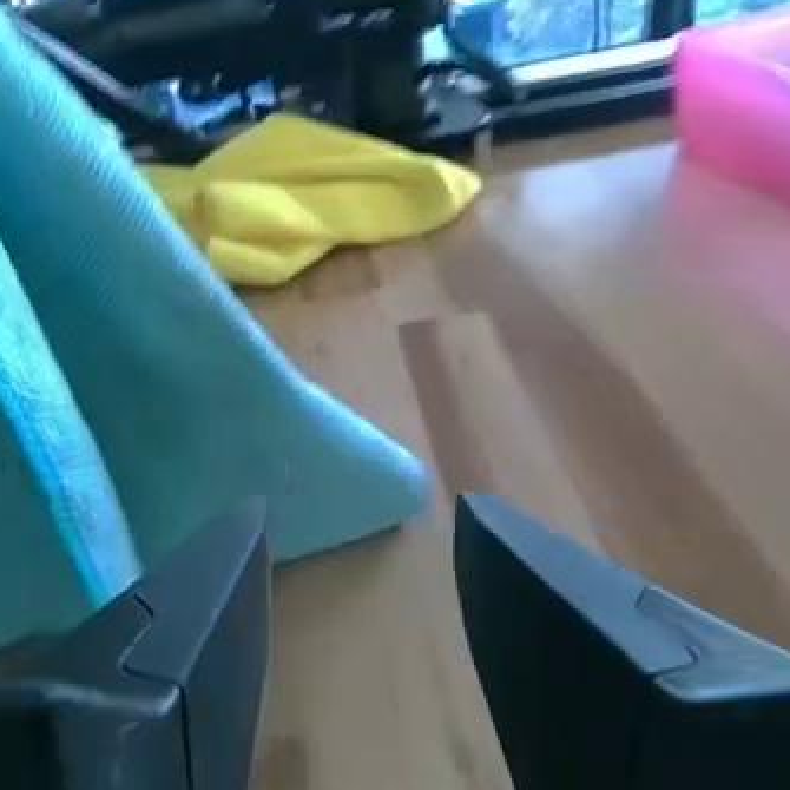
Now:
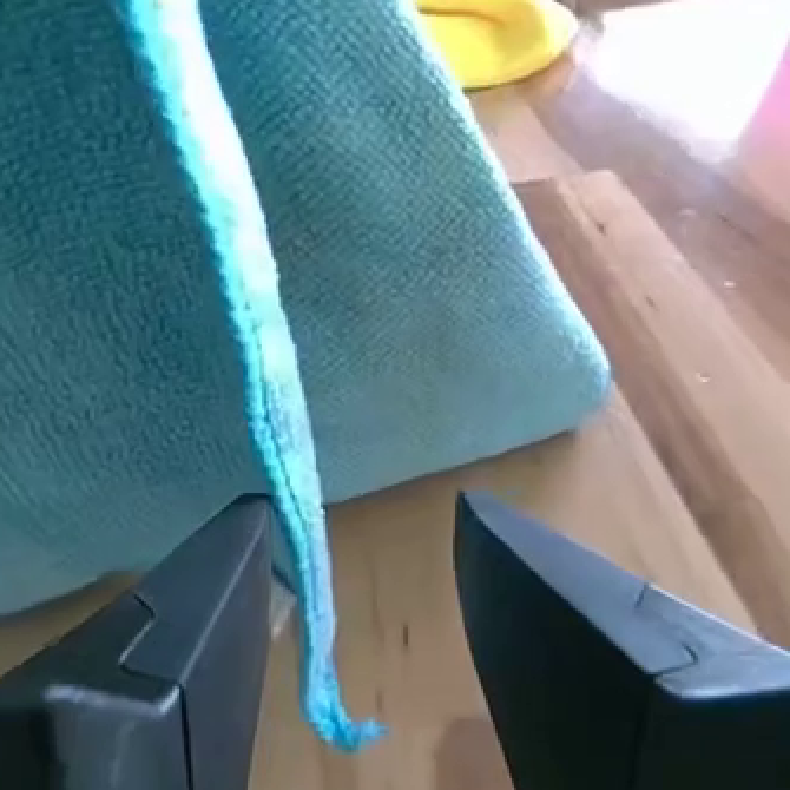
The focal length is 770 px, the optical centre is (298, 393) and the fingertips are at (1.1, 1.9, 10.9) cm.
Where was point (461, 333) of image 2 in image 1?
[276, 459]
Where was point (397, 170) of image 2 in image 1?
[191, 344]
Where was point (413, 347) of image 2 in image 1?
[241, 472]
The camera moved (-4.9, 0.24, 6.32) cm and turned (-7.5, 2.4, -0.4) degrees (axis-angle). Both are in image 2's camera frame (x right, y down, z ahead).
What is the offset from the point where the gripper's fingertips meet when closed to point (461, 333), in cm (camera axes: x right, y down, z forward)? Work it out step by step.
In image 1: (276, 459)
Lens distortion: small
With the camera's turn undone = (276, 459) rotated by (7.5, -2.4, 0.4) degrees = (244, 358)
Shift in x = 244 − 461 = -217 px
Pixels from centre = 244 − 298 = -54 px
Depth = (focal length × move right − pixels from centre × move ahead) ÷ shift = (770 × (-4.9) − (-54) × 6.32) ÷ (-217) = (-3773 − (-341.28)) ÷ (-217) = -3431.72 ÷ (-217) = 15.8 cm
Right of the camera = (x − centre x) × depth ÷ focal length = (461 − 298) × 15.8 ÷ 770 = 3.3 cm
Down from the camera = (y − centre y) × depth ÷ focal length = (333 − 393) × 15.8 ÷ 770 = -1.2 cm
From the fingertips = (right, down, depth) − fingertips = (3.3, -1.2, 15.8) − (1.1, 1.9, 10.9) = (2.2, -3.1, 4.9) cm
Between the fingers? no
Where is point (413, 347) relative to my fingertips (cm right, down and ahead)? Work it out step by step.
In image 1: (241, 472)
Lens distortion: small
With the camera's turn undone = (241, 472) rotated by (7.5, -2.4, 0.4) degrees = (209, 371)
Shift in x = 209 − 413 = -204 px
Pixels from centre = 209 − 298 = -89 px
Depth = (focal length × move right − pixels from centre × move ahead) ÷ shift = (770 × (-4.9) − (-89) × 6.32) ÷ (-204) = (-3773 − (-562.48)) ÷ (-204) = -3210.52 ÷ (-204) = 15.7 cm
Right of the camera = (x − centre x) × depth ÷ focal length = (413 − 298) × 15.7 ÷ 770 = 2.3 cm
Down from the camera = (y − centre y) × depth ÷ focal length = (347 − 393) × 15.7 ÷ 770 = -0.9 cm
From the fingertips = (right, down, depth) − fingertips = (2.3, -0.9, 15.7) − (1.1, 1.9, 10.9) = (1.2, -2.8, 4.8) cm
Between the fingers? no
